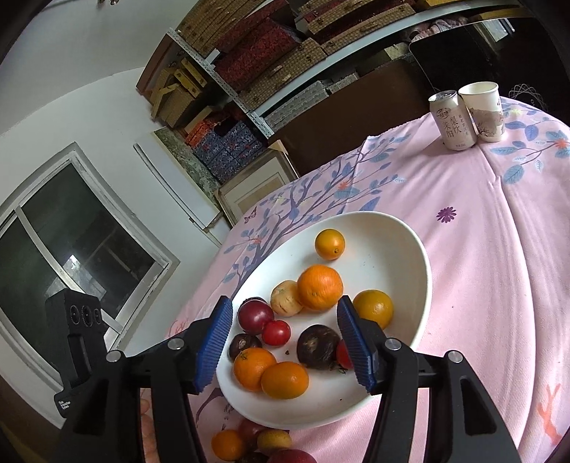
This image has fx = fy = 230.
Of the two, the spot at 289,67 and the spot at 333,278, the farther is the spot at 289,67.
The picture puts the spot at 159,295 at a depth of 1.15 m.
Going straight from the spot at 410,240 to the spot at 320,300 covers 0.10 m.
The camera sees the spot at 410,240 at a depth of 0.18 m.
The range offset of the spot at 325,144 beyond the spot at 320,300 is 0.92 m.
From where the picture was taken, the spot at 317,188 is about 0.52 m away.
